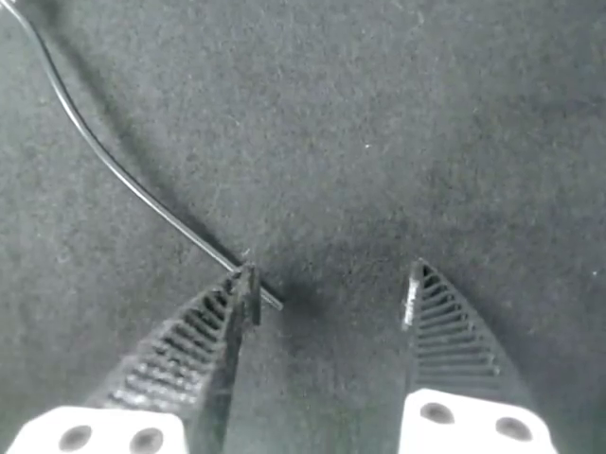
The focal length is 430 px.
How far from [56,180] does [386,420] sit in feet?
0.424

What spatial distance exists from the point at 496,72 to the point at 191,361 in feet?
0.383

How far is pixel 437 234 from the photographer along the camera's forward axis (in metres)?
0.130

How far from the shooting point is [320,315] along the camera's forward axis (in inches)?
5.23

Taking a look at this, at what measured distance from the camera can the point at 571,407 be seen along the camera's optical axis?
0.414ft

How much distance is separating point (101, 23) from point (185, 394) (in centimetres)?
12.2

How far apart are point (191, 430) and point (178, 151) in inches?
3.49

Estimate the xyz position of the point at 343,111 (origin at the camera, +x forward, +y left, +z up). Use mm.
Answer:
(133, -14, 34)

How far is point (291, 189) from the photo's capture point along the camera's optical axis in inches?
5.28

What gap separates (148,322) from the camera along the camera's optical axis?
137mm

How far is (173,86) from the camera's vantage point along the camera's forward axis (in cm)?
13.8

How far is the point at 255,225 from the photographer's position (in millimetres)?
135

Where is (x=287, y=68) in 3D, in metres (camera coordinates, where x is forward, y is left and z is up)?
(0.135, 0.003, 0.048)

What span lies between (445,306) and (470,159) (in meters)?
0.049

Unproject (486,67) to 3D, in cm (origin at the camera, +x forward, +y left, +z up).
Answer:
(13.0, -5.6, 4.6)

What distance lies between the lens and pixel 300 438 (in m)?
0.133

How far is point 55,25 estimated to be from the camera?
14.2 centimetres

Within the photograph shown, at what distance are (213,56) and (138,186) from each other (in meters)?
0.048
